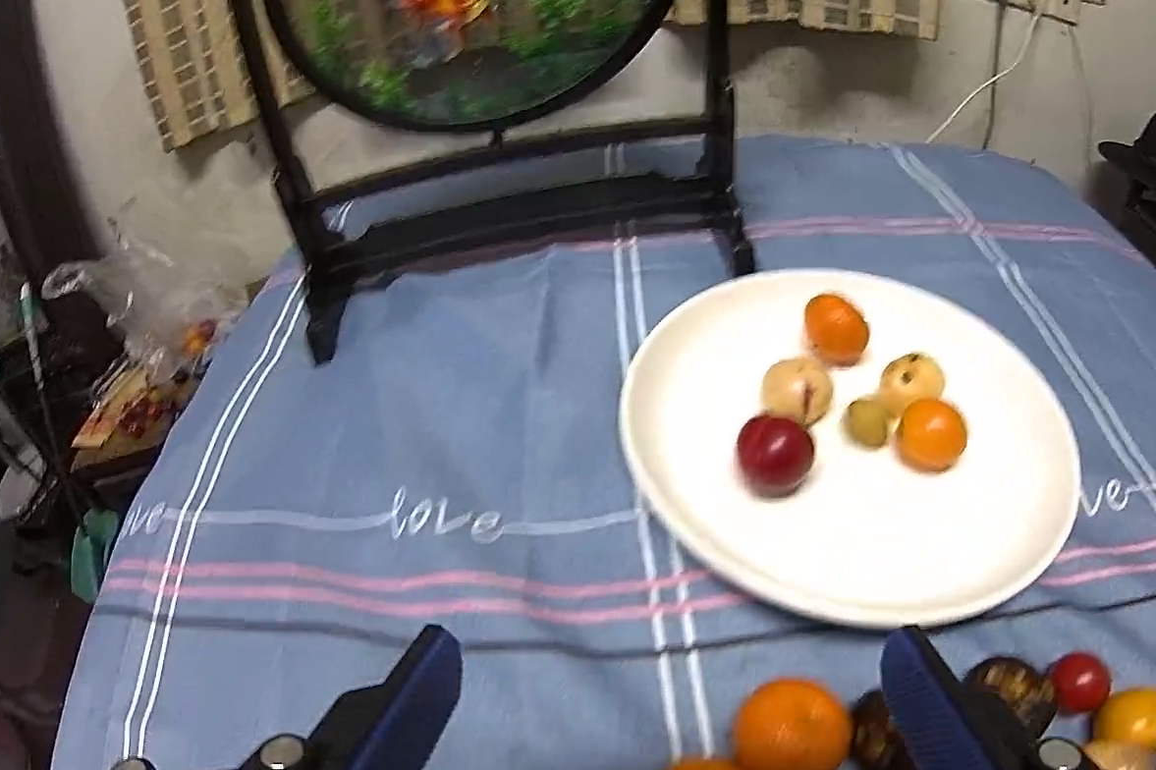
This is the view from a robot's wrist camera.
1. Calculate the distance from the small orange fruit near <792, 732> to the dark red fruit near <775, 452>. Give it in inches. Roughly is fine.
5 inches
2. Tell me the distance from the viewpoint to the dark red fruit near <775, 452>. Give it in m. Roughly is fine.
0.28 metres
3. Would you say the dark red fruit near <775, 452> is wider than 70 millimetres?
No
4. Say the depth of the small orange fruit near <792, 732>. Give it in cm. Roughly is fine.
20 centimetres
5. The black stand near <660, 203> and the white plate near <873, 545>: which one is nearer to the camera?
The white plate
